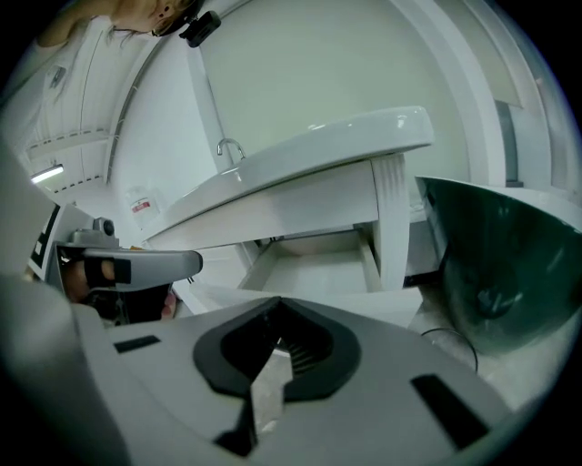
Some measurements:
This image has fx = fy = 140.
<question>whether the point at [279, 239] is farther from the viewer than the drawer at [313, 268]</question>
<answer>Yes</answer>
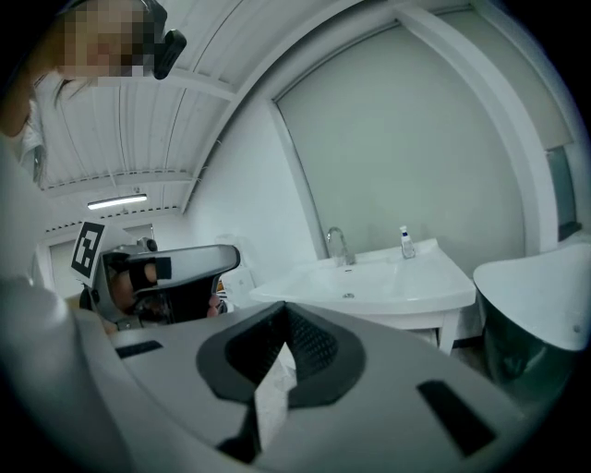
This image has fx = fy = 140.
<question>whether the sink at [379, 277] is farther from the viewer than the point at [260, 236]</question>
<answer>No</answer>
